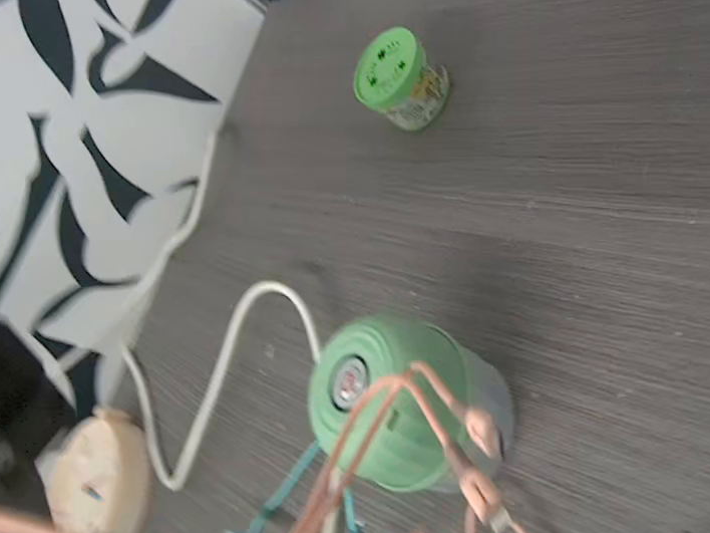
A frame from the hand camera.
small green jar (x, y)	column 403, row 86
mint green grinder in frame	Yes.
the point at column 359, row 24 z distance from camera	70 cm.
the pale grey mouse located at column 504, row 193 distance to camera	No pale grey mouse in this image.
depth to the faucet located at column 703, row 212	Not in the image.
